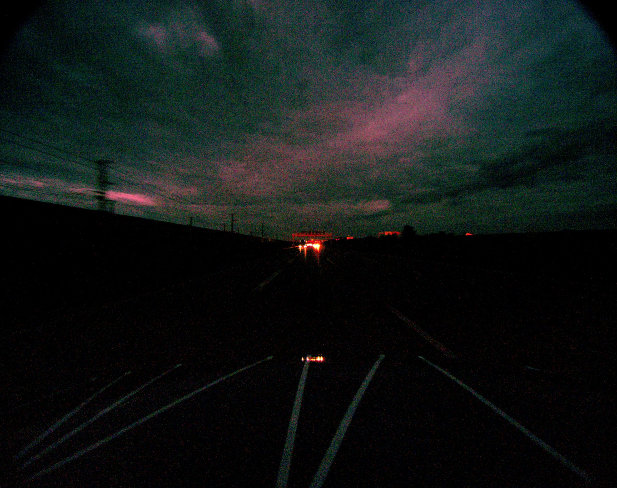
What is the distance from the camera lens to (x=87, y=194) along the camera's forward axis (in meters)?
31.5

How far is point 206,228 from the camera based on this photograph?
146ft

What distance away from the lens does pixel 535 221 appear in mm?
34631

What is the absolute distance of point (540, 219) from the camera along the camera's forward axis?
1344 inches

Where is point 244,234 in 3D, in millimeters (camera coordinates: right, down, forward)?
(-21096, -3781, 70022)

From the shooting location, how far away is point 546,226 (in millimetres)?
33951

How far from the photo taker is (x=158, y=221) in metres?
30.3

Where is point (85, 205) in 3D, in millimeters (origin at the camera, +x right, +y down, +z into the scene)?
(-32759, -6042, 31631)

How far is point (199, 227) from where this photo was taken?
137 ft

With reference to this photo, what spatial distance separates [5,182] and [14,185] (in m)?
4.66

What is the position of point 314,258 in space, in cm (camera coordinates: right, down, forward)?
(59, 138, 2474)

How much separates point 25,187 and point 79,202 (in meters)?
5.07

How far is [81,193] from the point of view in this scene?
29.0 m

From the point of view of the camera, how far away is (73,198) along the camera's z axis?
31.6 m
